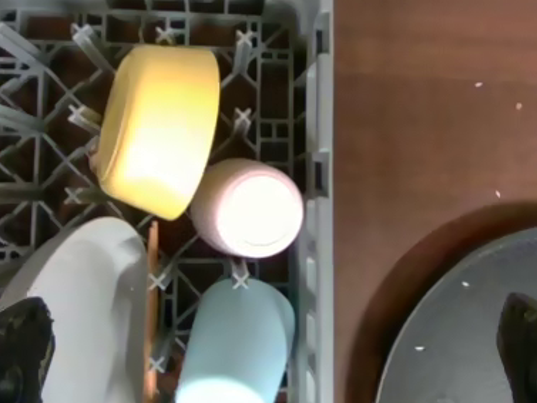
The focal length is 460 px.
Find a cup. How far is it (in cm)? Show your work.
Location: (241, 336)
Edges: (190, 339), (287, 363)
Apparent size = √((287 − 190)² + (363 − 339)²) = 100 px
Real size ≈ 6.6 cm
Distance from the camera = focal length × real size ÷ apparent size = 460 × 6.6 ÷ 100 = 30.4 cm
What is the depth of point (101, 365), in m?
0.309
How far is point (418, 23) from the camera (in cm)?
42.9
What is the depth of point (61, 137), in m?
0.378
